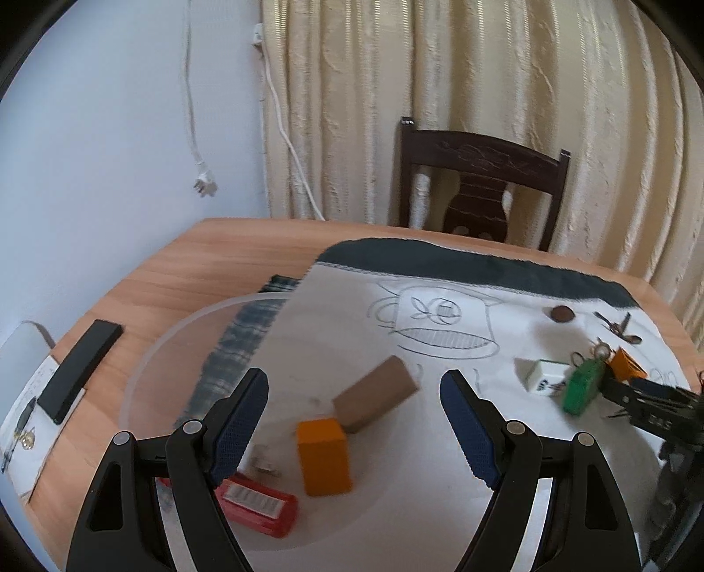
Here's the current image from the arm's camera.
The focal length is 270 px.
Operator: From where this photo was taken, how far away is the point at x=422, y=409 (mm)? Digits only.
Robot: 192
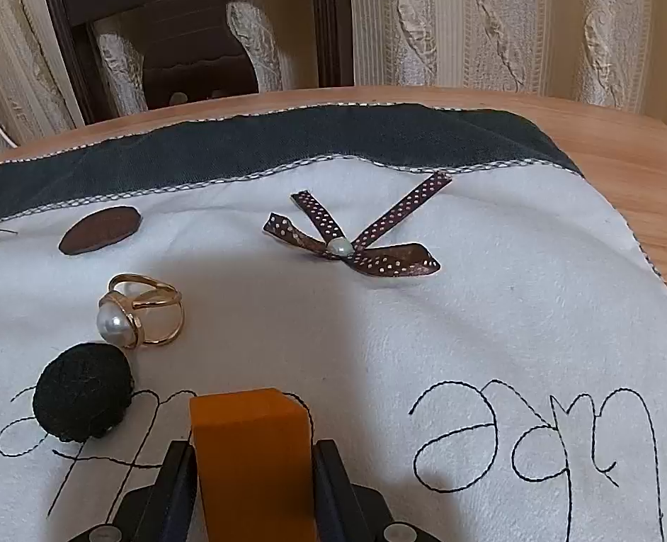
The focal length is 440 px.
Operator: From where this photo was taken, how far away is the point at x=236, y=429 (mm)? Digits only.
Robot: 98
